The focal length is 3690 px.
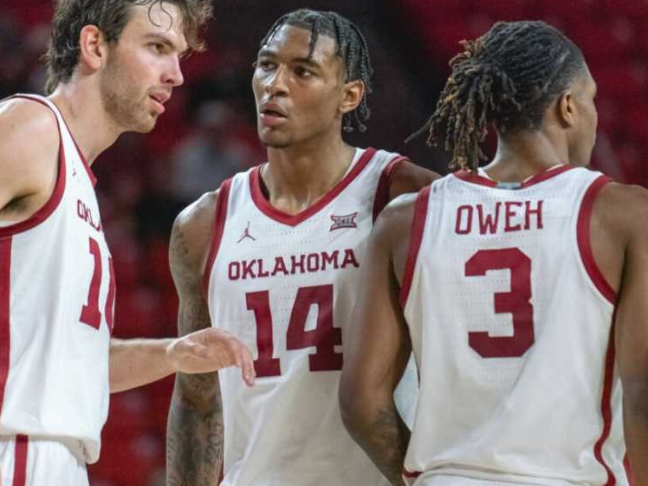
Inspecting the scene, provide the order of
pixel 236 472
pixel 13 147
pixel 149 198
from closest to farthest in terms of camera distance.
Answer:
pixel 13 147, pixel 236 472, pixel 149 198

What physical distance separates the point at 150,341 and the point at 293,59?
0.91 metres

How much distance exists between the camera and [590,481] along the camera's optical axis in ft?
28.0

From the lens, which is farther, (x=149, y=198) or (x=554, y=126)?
(x=149, y=198)

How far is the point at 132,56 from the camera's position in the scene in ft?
30.1

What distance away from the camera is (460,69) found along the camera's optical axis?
9.24 meters

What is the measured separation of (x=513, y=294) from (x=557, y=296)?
0.37ft

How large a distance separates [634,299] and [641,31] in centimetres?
2279

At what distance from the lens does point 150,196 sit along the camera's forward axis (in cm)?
2672

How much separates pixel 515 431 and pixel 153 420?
15442mm

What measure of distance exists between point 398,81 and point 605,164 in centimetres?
402

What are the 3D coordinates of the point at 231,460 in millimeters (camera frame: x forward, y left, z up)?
(9881, 247, -582)

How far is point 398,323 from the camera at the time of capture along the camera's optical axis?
9.03 metres

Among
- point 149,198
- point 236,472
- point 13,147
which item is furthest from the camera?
point 149,198

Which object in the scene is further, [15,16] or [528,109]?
[15,16]

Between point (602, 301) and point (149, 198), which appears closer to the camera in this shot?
point (602, 301)

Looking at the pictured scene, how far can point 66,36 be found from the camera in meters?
9.23

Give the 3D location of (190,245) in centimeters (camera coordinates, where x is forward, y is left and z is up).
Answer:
(1039, 38, -1)

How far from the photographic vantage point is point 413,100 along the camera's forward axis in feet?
100

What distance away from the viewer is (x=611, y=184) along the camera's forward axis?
8689mm

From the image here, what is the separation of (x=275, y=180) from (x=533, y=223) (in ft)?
5.37

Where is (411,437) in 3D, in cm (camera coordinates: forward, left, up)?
(909, -21, -48)

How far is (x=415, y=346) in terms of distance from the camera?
8.96 metres
